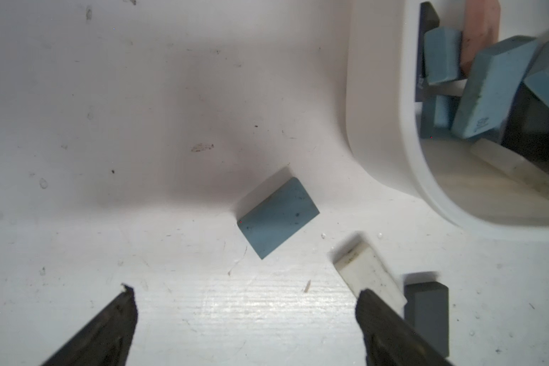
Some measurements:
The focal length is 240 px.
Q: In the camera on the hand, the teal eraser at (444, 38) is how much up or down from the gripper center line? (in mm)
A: 87 mm up.
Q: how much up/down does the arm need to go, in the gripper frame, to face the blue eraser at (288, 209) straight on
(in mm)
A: 3 mm up.
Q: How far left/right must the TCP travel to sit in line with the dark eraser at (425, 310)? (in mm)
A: 116 mm to the right.
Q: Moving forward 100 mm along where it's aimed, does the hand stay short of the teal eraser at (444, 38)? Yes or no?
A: No.
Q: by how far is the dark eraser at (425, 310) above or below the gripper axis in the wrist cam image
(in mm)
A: 58 mm down.
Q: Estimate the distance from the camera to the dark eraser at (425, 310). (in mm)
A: Around 152 mm.
